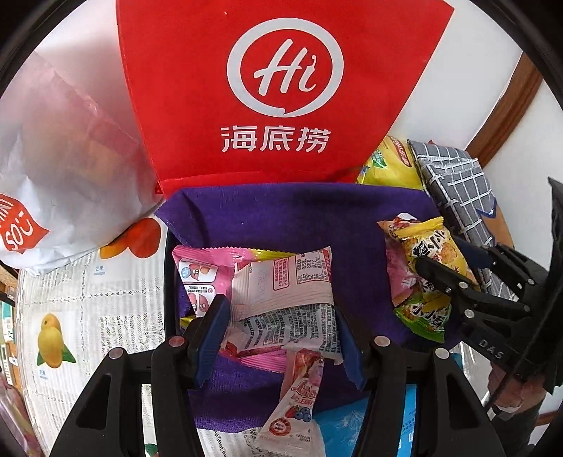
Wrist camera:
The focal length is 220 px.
The distance from the camera to the strawberry stick pack at (299, 397) is 0.11 meters.
Judging by eye, the purple cloth at (299, 218) is 0.23 meters from the camera.
The image puts point (248, 409) at a depth of 0.12 meters.
In the real scene, point (259, 405) and the purple cloth at (299, 218) are separated by 0.19 meters, point to point.
The distance from the camera to point (222, 320) is 0.09 meters.
The image puts point (326, 221) at a depth of 0.24 meters.
In this photo, of point (259, 405) and point (246, 343), the more distant one is point (259, 405).
Measured from the camera, point (423, 142) is 0.35 meters away.
